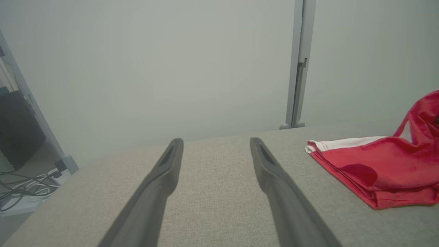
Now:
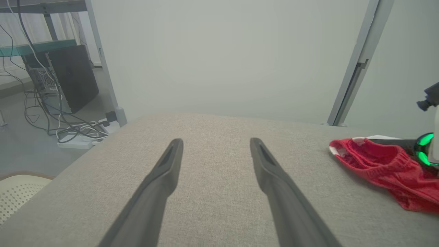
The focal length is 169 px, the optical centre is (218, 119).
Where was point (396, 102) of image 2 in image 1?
[340, 92]
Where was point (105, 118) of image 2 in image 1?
[56, 168]
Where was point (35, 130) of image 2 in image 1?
out of view
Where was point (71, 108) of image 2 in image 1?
[13, 165]
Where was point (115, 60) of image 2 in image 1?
[48, 104]
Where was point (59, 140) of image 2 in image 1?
[1, 208]
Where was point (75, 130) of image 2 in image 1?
[20, 191]
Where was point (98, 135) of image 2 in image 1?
[49, 190]
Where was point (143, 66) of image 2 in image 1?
[83, 104]
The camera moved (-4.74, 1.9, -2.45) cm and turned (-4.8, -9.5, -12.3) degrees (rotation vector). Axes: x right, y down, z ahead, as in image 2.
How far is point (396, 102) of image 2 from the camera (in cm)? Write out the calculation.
Same point in image 1: (340, 92)
Lens distortion: too large to triangulate
Depth by eye ~ 60.0 cm
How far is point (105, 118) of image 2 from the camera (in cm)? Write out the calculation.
Same point in image 1: (56, 168)
Lens distortion: too large to triangulate
Depth by eye ~ 122.3 cm
